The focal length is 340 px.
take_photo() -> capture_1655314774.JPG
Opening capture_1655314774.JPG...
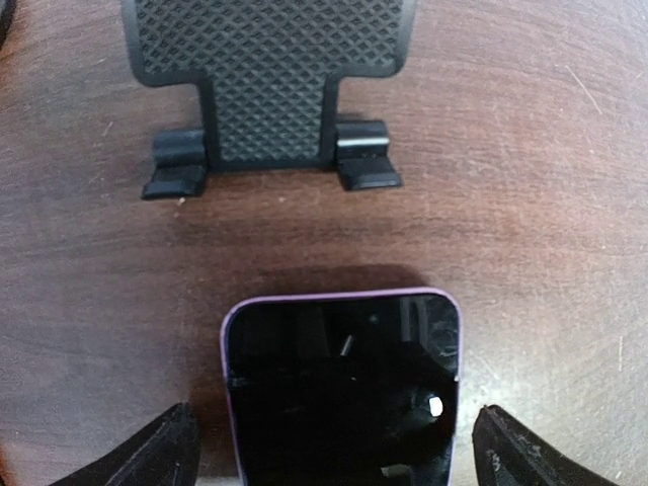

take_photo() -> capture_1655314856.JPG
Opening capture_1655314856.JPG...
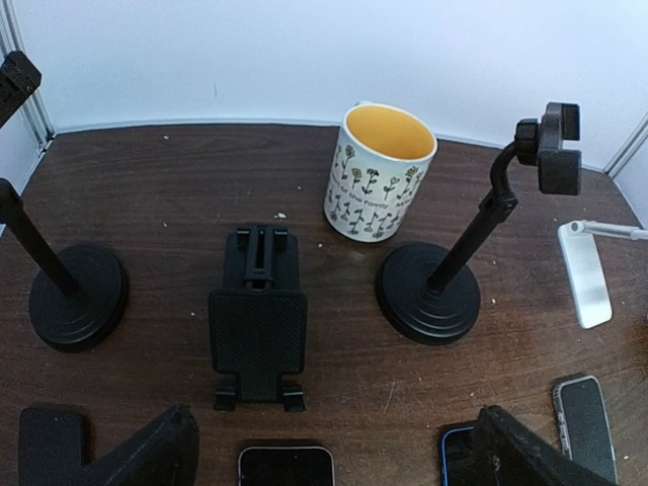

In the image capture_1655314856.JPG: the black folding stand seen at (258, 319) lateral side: left
